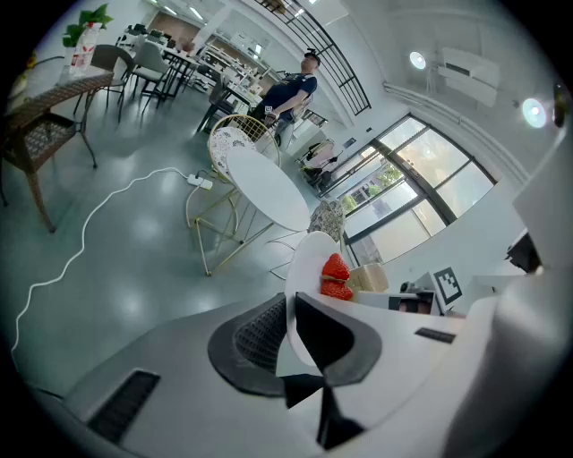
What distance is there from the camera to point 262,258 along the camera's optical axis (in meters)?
1.209

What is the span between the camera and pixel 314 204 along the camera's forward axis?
3582 mm

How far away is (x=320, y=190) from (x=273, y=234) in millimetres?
3343

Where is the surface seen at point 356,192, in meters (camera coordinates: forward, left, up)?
(3.864, -2.115, 1.099)

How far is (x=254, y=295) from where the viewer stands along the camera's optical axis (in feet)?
3.073

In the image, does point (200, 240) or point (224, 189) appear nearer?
point (200, 240)

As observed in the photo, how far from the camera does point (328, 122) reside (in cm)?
473.5

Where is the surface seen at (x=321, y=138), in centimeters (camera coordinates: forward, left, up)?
(446.1, -125.1, 339.0)

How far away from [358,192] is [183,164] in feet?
13.904

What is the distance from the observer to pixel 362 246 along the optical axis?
11.094 feet

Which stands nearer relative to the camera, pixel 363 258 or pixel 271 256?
pixel 271 256

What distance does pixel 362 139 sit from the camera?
12.222ft

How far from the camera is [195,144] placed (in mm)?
1263

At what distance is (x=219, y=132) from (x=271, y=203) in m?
0.624

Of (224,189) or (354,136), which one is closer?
(224,189)

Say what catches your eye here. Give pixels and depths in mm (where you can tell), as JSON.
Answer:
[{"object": "person", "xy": [289, 92]}, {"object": "strawberries", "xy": [337, 277], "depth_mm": 145}]

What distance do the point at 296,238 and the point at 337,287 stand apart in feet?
5.572

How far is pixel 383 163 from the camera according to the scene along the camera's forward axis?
3.361m
